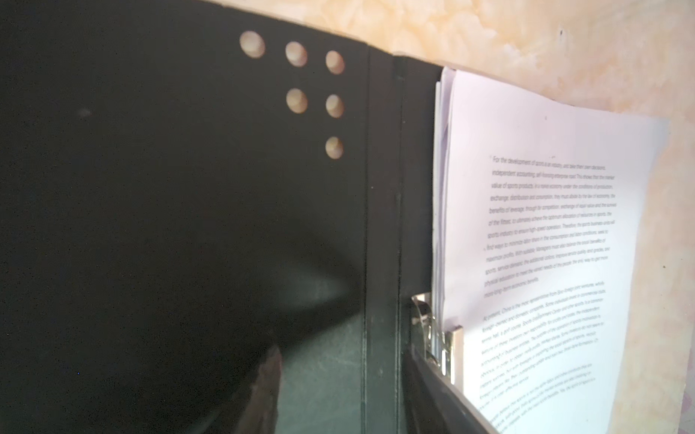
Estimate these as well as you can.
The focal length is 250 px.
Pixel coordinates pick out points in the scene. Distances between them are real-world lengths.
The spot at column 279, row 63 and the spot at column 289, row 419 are 5.0 inches apart.
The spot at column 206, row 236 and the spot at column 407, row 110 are 3.8 inches apart.
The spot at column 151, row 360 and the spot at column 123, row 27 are 3.6 inches apart.
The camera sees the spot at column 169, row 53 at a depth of 2.9 inches.
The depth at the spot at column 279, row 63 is 3.5 inches.
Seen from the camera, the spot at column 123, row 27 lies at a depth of 2.7 inches.
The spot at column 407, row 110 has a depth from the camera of 4.6 inches.
